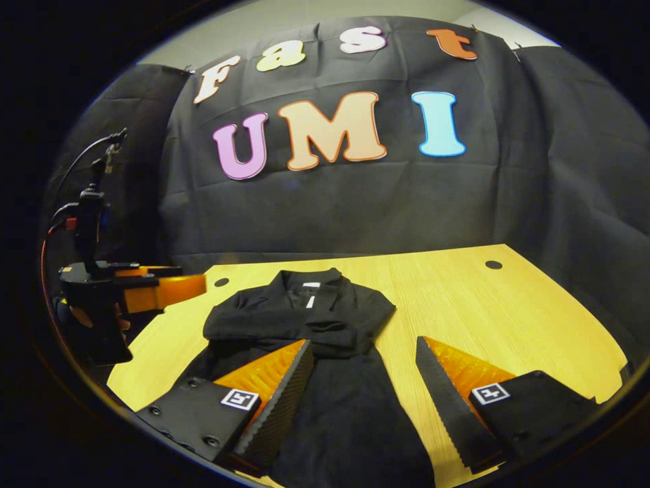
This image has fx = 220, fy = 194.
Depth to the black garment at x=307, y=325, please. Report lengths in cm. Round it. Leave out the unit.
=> 36
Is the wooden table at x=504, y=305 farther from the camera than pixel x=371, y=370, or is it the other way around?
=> wooden table at x=504, y=305
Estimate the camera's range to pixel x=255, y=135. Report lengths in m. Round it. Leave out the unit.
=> 0.76
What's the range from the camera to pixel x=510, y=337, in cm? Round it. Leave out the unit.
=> 26
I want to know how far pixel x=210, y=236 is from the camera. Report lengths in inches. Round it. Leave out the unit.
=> 38
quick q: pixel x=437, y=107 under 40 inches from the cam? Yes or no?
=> yes
